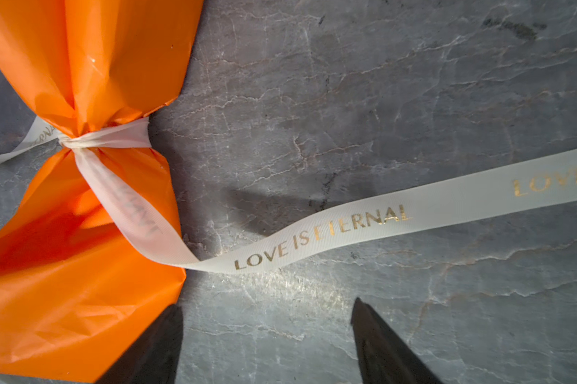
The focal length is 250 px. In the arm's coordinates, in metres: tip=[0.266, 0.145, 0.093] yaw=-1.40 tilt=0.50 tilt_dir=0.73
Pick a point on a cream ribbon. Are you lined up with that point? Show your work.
Cream ribbon: pixel (541, 186)
Where the gripper would land: (291, 258)
Offset right in the picture: about 0.133 m
Offset up in the picture: about 0.043 m
Picture right, in the arm's axes = (cos(yaw), sin(yaw)) = (cos(-1.40), sin(-1.40)) = (0.170, -0.985)
Picture up, in the arm's axes = (-sin(yaw), cos(yaw)) = (0.985, 0.170)
Move = offset right * picture right + offset up * picture up = 0.133 * (0.170, -0.985) + 0.043 * (0.985, 0.170) = (0.065, -0.124) m
Target = tip + move = (0.266, 0.145) + (0.065, -0.124) = (0.331, 0.021) m
Length of the move = sqrt(0.065^2 + (-0.124)^2) = 0.140 m
Lined up (within 0.02 m)? 0.140 >= 0.02, so no
